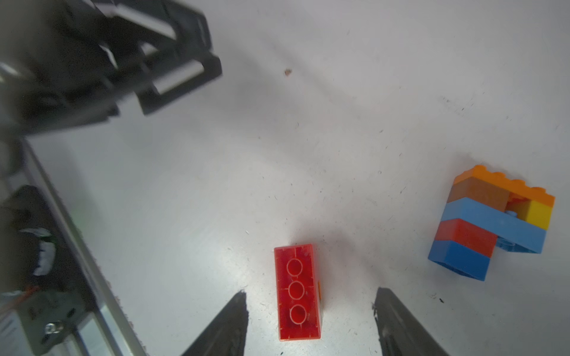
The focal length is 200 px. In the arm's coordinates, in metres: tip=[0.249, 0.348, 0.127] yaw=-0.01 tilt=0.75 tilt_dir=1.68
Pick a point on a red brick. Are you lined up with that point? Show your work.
Red brick: at (297, 292)
Where the gripper would land if lowered vertically: (314, 280)
Error right in the image ≈ -0.012 m
Error up in the image ≈ -0.008 m
Image right, in the arm's axes = (cos(yaw), sin(yaw)) = (cos(-0.01), sin(-0.01)) = (1.000, -0.010)
Image up, in the arm's axes = (-sin(yaw), cos(yaw)) = (0.010, 1.000)
Move = error right × image right + error up × image up = -0.012 × (1.000, -0.010) + (-0.008) × (0.010, 1.000) = (-0.012, -0.008) m
New position = tip + move = (0.249, 0.348) + (-0.012, -0.008) = (0.237, 0.340) m
Length of the move = √((-0.012)² + (-0.008)²) = 0.014 m
Lined up (within 0.02 m)? 0.014 < 0.02, so yes
